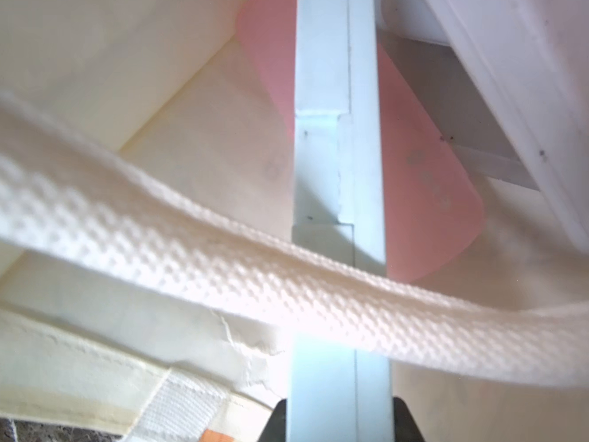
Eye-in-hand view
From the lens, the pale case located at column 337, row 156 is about 8 centimetres away.
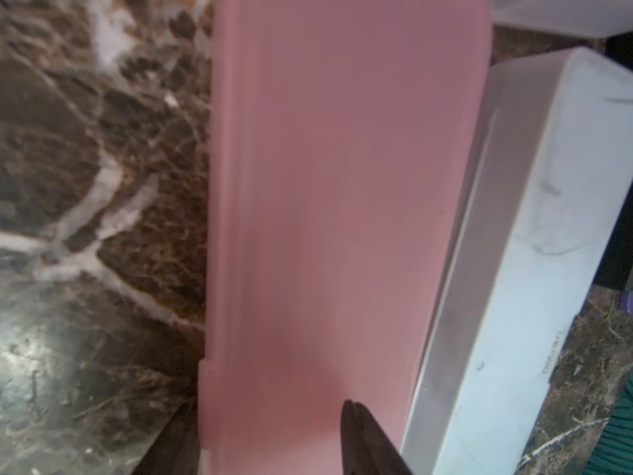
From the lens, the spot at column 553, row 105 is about 11 centimetres away.
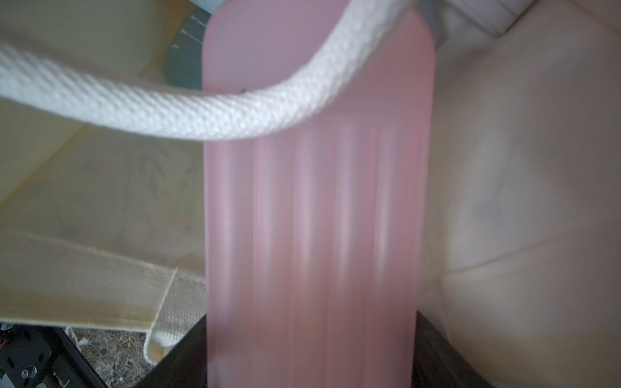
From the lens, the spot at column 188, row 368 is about 6 centimetres away.
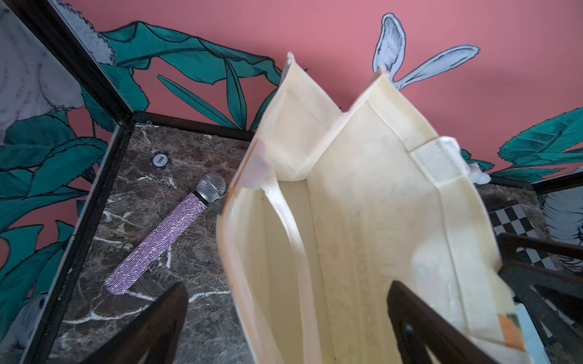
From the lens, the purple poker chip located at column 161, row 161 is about 43 centimetres away.
